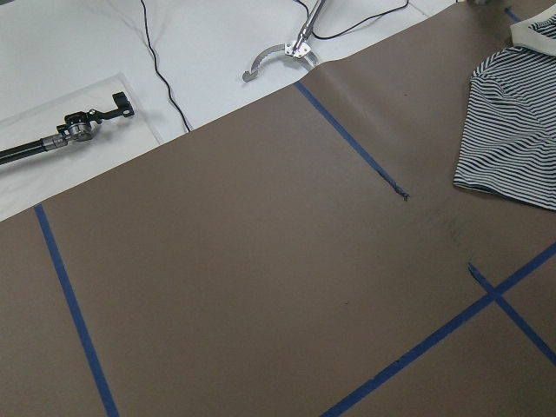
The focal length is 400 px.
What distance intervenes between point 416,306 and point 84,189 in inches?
17.28

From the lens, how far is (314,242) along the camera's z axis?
48.8 cm

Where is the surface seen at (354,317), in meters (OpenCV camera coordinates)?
(0.084, 0.117, 0.442)

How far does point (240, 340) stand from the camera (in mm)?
433

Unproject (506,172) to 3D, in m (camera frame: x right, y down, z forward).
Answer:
(0.300, -0.050, 0.529)

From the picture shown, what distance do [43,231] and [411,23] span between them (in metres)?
0.80

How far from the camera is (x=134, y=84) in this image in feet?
2.56

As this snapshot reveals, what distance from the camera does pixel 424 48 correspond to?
0.66 meters

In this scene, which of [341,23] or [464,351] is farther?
[341,23]

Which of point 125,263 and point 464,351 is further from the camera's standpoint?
point 125,263

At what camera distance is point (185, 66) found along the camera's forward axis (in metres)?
0.80

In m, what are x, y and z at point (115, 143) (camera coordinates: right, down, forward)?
(-0.284, -0.118, 0.707)

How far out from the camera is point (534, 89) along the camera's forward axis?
0.60 meters

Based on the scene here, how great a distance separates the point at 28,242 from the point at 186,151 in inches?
8.95

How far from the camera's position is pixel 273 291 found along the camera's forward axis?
46.0 centimetres

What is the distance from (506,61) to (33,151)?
778 mm

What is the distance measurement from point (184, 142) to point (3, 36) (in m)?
0.61

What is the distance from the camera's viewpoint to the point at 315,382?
16.14 inches

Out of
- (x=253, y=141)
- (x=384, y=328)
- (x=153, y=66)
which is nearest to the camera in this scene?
(x=384, y=328)

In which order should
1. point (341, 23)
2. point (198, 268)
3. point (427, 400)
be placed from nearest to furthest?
point (427, 400) < point (198, 268) < point (341, 23)

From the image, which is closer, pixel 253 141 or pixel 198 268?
pixel 198 268

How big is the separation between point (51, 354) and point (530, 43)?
0.79 metres

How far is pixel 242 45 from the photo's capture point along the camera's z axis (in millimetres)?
830
